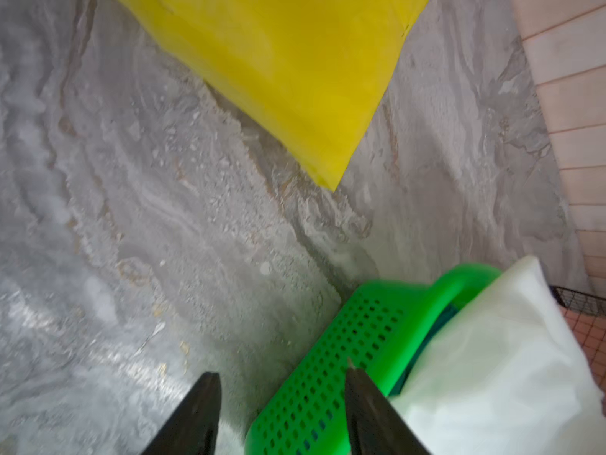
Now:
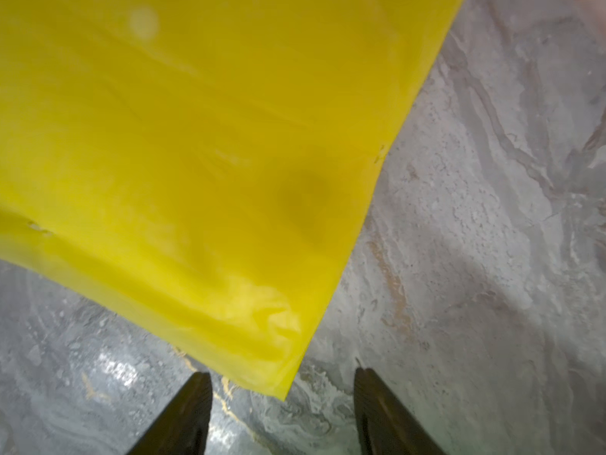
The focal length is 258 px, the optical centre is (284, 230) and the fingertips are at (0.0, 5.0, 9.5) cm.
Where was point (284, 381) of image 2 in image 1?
[339, 170]
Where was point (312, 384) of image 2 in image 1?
[337, 203]
